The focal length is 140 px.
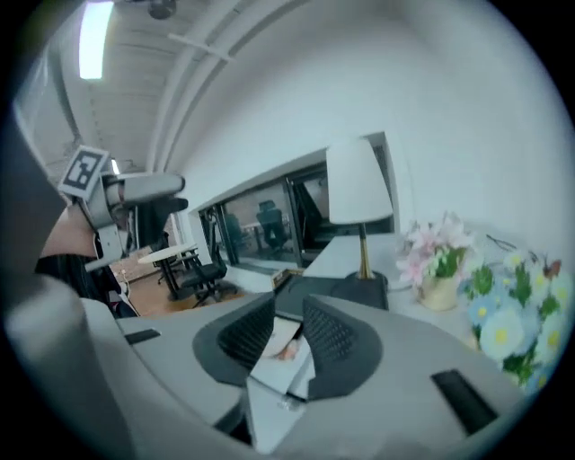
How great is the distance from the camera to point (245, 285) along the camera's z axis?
5.821ft

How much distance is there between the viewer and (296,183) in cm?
131.7

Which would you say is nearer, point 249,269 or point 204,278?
point 204,278

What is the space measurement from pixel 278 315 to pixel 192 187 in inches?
110.33

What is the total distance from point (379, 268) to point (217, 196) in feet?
6.484

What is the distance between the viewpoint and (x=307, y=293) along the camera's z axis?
0.929 ft

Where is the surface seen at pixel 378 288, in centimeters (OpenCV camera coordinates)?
(18.6, 12.9, 23.7)

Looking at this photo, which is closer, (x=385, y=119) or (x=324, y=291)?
(x=324, y=291)

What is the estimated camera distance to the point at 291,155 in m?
0.968

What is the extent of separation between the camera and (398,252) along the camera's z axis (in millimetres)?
294

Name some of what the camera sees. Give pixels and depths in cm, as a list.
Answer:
- small packet (280, 346): 18.2 cm

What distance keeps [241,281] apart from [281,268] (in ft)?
2.243

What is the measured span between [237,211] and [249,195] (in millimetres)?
408

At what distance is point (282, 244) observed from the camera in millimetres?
1652

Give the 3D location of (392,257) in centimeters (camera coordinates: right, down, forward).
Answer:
(40.9, 12.2, 45.5)

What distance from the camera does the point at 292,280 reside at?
1.138ft

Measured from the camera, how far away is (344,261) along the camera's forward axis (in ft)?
1.745

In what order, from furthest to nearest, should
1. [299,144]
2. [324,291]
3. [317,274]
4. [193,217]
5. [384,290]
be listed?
1. [193,217]
2. [299,144]
3. [317,274]
4. [324,291]
5. [384,290]
